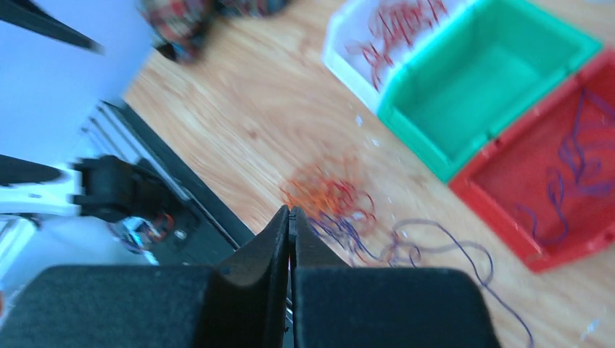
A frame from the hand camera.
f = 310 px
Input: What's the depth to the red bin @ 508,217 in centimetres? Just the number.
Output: 30.7
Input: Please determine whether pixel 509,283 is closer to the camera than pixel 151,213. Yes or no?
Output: Yes
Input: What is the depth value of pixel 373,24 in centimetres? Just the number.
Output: 43.1
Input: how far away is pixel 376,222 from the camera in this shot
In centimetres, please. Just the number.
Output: 40.1
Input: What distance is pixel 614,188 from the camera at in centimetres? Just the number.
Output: 31.3
